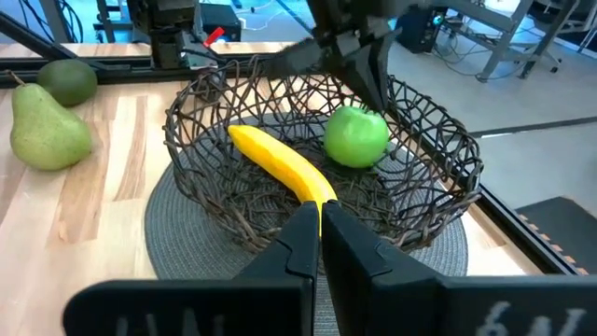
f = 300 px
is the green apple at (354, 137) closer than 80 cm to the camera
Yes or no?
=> Yes
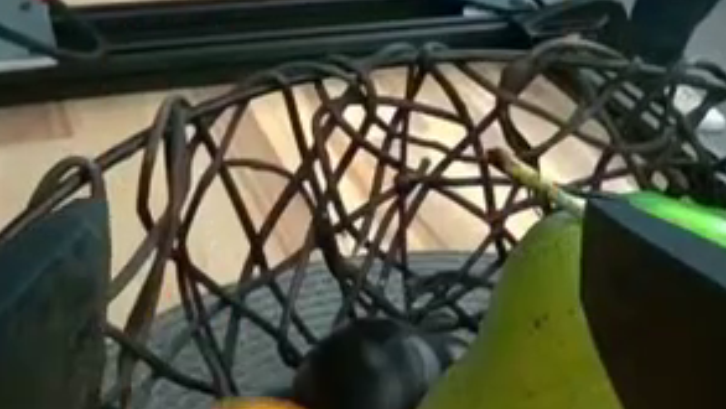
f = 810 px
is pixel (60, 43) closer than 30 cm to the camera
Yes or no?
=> No
